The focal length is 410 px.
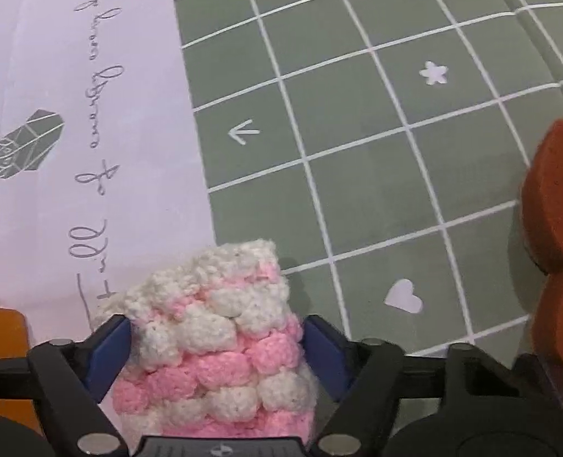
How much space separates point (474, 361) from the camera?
88mm

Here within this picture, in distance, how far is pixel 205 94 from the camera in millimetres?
212

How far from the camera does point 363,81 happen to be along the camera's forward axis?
0.192 meters

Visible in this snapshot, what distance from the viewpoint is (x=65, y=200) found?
0.722 feet

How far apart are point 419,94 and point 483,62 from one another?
0.042m

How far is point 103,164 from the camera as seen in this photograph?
21.8 centimetres

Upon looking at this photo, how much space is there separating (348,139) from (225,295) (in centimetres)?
9.5

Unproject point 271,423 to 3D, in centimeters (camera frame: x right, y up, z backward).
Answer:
(-0.2, -6.7, -13.2)

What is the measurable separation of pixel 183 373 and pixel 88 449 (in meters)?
0.080

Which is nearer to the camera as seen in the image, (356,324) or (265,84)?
(356,324)

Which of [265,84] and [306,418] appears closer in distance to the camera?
[306,418]

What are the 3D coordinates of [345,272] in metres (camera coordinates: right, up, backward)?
(0.027, -0.018, -0.174)

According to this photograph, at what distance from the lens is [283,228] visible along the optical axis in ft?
0.607

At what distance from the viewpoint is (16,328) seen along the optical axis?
0.195 metres

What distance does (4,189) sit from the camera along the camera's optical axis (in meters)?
0.238

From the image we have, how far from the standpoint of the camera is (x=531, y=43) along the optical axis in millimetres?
172

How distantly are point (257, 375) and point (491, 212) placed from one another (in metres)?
0.119

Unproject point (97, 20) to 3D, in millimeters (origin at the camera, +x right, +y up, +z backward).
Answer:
(-130, 155, -252)

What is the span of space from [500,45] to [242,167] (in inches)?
5.97

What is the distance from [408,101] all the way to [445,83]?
2.2 centimetres

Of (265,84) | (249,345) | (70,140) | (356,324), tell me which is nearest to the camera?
(249,345)

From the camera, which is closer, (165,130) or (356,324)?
(356,324)

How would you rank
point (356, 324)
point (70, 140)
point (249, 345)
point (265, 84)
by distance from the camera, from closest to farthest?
point (249, 345)
point (356, 324)
point (265, 84)
point (70, 140)
